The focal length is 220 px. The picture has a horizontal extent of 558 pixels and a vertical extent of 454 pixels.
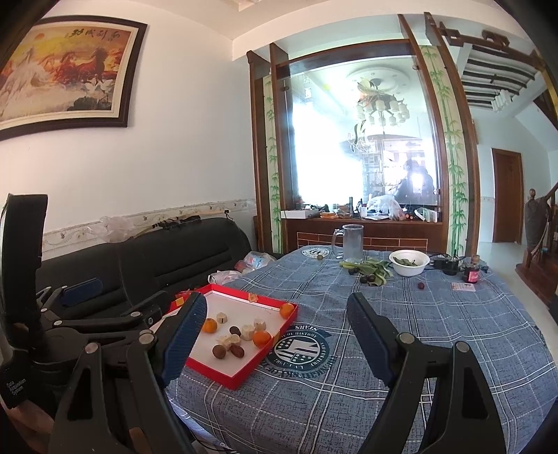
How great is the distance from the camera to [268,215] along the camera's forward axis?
6.357ft

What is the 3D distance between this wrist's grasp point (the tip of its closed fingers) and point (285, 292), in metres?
0.489

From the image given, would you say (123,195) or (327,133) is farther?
(327,133)

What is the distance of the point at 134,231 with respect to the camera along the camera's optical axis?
1.087 metres

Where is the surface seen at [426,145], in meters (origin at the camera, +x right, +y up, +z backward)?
(1.078, 0.649, -1.164)

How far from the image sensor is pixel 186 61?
4.100ft

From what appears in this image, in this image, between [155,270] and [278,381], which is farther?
[155,270]

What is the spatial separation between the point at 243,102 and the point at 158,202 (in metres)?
1.340

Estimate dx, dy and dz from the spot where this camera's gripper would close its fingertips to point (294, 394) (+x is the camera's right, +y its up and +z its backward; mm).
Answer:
(24, -186, -114)

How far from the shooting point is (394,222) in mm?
1234

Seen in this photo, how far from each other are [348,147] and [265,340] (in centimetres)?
153.9

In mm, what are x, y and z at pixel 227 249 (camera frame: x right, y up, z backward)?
(-354, -93, -1511)

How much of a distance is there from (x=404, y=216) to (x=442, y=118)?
2.523ft

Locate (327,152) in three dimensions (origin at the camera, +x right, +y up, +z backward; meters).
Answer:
(0.407, 0.675, -1.601)

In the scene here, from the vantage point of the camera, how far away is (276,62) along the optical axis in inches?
58.24

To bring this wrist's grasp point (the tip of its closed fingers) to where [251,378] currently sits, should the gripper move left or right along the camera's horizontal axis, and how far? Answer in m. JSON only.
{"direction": "left", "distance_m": 0.039}

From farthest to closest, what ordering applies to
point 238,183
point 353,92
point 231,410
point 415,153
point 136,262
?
point 238,183 → point 353,92 → point 415,153 → point 136,262 → point 231,410

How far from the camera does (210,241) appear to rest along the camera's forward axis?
141.6cm

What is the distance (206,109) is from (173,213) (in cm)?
93.8

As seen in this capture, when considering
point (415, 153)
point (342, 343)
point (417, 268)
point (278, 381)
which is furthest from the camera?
point (415, 153)

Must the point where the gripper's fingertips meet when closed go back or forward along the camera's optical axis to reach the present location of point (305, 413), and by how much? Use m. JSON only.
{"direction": "forward", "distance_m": 0.077}

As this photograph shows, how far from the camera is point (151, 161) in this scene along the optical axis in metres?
1.215

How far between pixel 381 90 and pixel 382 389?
1789 mm

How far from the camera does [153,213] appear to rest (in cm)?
126.8

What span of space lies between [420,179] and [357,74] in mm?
973

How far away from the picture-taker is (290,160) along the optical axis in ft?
5.725

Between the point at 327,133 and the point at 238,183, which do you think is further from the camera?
the point at 238,183
